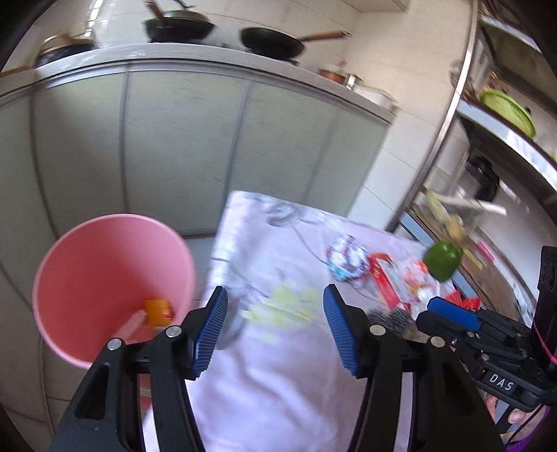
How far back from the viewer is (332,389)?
0.173m

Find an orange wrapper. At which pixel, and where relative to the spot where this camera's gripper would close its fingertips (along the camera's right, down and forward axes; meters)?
[158,312], offset (-0.226, 0.111, 0.218)

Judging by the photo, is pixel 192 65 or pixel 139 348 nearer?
pixel 139 348

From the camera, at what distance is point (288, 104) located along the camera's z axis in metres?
0.667

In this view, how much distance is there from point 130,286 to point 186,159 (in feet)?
1.621

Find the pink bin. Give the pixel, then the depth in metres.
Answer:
(111, 285), 0.283 metres

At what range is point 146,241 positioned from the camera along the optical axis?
11.02 inches

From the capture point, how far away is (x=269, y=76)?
0.564 metres

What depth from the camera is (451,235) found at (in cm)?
48.8

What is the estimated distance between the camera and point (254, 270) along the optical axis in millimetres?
272

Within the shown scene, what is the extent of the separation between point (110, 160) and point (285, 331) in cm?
72.0

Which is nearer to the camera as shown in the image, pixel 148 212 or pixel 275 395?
pixel 275 395

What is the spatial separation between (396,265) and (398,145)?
0.836m

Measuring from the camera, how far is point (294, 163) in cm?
86.0

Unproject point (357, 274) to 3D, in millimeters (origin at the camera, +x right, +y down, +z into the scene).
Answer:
(108, 51, 272)

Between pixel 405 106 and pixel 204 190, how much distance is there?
1050 mm

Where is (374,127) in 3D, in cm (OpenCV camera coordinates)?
(47.8, -53.7, 88.1)

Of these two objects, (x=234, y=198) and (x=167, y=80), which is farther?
(x=167, y=80)

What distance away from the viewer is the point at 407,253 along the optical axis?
1.346ft
